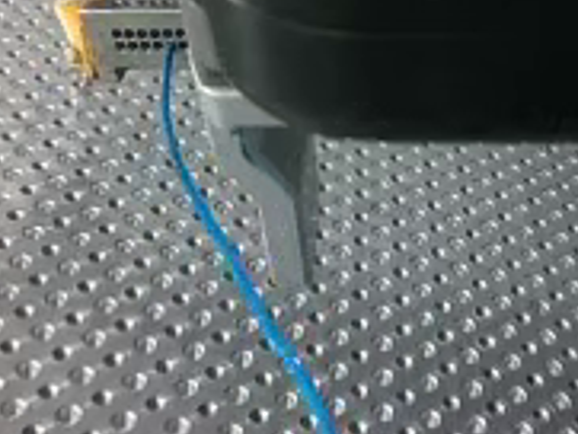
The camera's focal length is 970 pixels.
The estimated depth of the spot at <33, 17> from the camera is 615 mm.
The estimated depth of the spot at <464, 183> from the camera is 547 mm.
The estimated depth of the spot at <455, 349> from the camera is 439 mm.
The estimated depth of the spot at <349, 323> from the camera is 443 mm.
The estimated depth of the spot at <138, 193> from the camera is 498 mm.
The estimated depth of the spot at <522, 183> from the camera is 557 mm.
